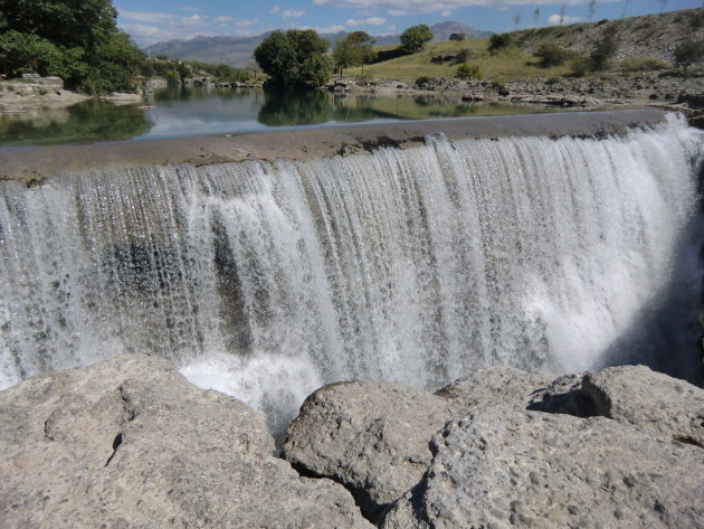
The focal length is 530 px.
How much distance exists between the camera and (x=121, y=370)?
3920 mm

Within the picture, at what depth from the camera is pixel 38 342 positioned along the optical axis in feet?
20.4

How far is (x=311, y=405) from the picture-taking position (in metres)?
4.48

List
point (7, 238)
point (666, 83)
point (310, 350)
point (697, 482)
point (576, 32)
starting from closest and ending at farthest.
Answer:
point (697, 482) → point (7, 238) → point (310, 350) → point (666, 83) → point (576, 32)

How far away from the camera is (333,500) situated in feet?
9.30

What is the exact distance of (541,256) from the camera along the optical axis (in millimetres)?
9852

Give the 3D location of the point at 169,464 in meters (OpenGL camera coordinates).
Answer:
(-1.01, -1.11, -2.94)

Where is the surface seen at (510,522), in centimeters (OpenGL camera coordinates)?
(66, -108, -222)

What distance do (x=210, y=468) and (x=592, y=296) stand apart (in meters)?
9.07

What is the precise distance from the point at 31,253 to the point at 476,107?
75.7ft

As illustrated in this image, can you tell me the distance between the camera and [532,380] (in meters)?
5.35

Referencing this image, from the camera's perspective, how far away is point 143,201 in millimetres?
6672

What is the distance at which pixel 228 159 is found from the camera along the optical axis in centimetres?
745

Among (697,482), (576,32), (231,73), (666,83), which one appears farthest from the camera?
(231,73)

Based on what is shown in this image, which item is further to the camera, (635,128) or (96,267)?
(635,128)

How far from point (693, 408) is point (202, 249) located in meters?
5.61

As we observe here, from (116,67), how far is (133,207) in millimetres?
24982

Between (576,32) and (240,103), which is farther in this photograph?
(576,32)

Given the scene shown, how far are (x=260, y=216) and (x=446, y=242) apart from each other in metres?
3.25

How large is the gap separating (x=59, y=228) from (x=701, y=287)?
11.6m

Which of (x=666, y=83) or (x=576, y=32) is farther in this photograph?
(x=576, y=32)

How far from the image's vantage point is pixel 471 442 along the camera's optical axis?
105 inches

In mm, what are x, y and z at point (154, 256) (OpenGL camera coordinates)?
(-2506, 99, -6734)
